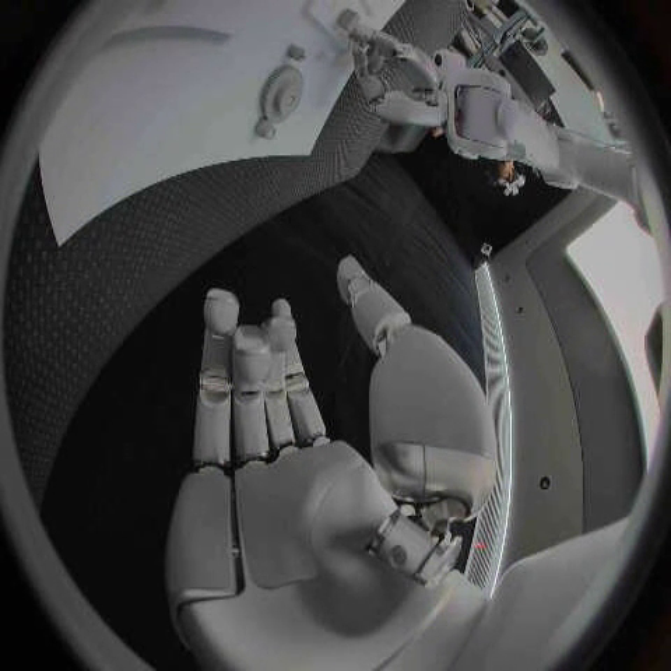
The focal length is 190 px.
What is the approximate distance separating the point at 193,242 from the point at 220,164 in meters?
0.099

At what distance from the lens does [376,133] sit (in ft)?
1.629

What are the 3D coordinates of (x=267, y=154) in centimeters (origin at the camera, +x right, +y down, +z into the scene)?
(-9.2, -21.1, 21.8)

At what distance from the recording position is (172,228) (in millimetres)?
163

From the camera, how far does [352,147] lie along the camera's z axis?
0.452 metres

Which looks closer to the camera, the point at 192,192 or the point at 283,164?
the point at 192,192

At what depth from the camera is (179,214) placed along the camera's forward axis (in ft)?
0.528

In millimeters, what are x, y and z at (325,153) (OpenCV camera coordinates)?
(-12, -336, 358)

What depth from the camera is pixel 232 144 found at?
0.156 metres

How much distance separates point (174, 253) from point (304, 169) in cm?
29.4

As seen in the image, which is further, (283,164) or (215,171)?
(283,164)

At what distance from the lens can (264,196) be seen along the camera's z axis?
29.8cm

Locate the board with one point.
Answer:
(155, 126)

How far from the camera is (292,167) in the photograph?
0.993ft

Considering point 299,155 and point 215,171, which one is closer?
point 215,171

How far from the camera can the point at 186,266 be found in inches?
8.97

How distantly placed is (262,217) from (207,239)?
0.440ft

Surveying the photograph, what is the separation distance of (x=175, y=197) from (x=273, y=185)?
7.61 inches
